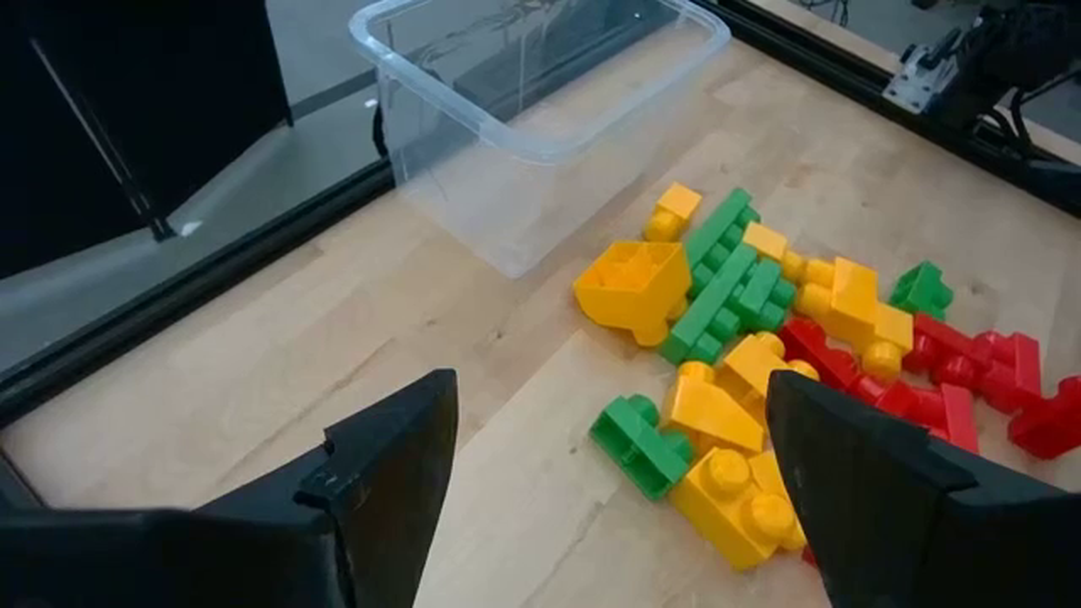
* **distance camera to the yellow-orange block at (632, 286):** 39.6 cm
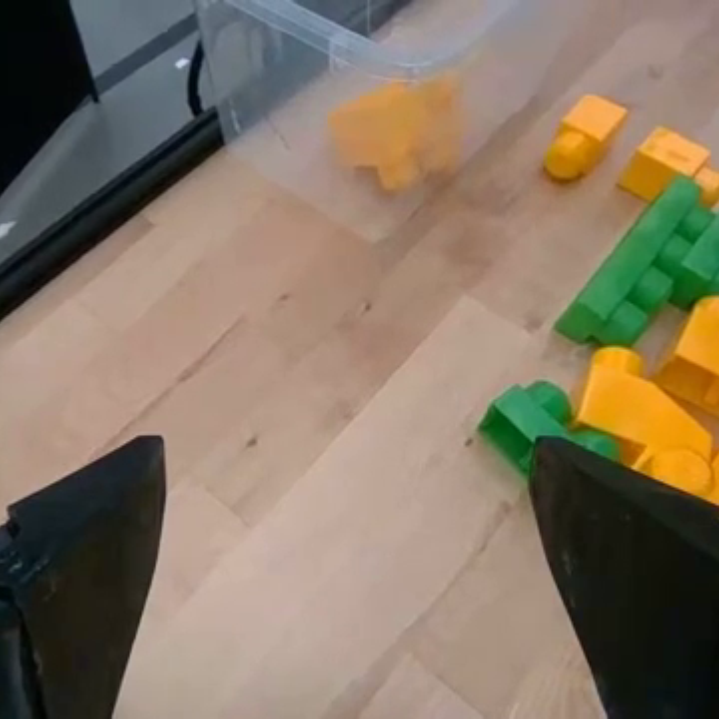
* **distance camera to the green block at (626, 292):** 35.8 cm
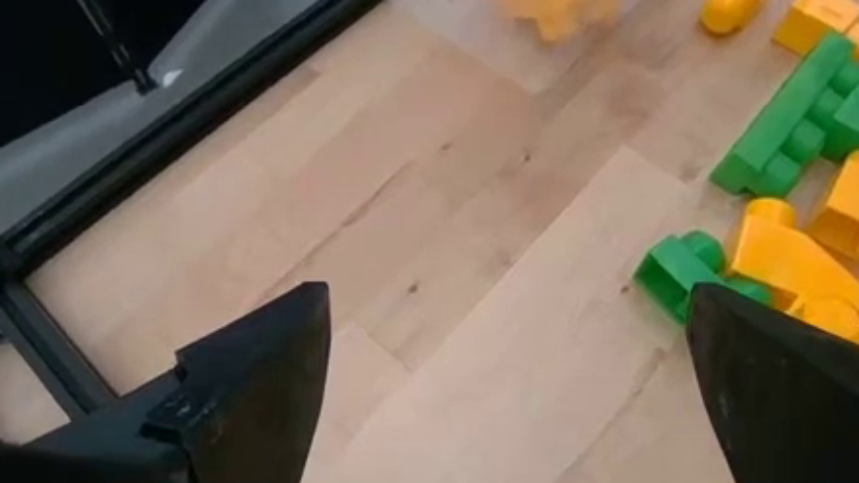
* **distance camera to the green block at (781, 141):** 35.9 cm
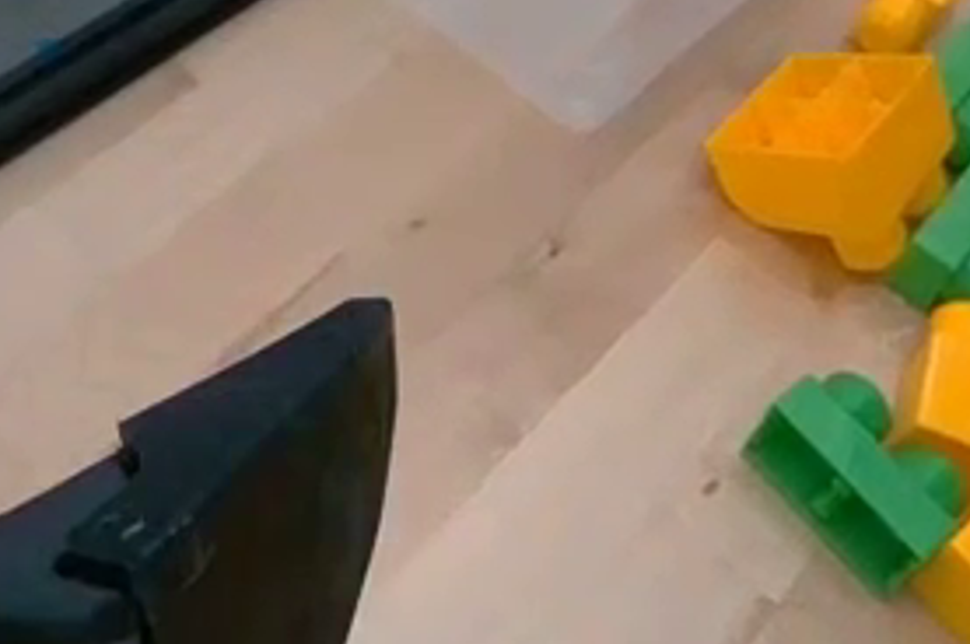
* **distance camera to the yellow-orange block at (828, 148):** 39.6 cm
